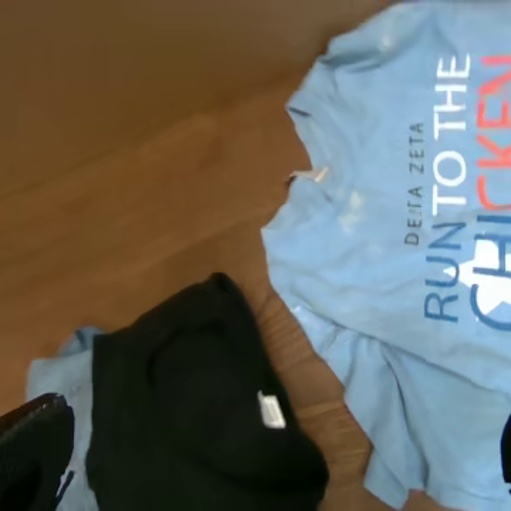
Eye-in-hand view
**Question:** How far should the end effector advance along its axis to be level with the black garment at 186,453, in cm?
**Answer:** 20.1 centimeters.

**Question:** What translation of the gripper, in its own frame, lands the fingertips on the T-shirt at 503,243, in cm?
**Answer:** Right: 20.9 centimeters, then down: 11.5 centimeters, then forward: 34.2 centimeters.

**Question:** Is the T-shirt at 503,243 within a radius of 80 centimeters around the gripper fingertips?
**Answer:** Yes.

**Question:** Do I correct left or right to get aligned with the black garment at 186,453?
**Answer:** Left.

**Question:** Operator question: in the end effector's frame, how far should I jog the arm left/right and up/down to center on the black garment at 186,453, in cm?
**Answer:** Left: 8.7 centimeters, then down: 24.4 centimeters.

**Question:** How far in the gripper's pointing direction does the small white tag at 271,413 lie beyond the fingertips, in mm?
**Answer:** 216 millimeters.

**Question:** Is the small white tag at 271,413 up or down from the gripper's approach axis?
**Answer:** Down.

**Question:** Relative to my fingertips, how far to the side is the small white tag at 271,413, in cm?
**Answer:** Left: 1.6 centimeters.

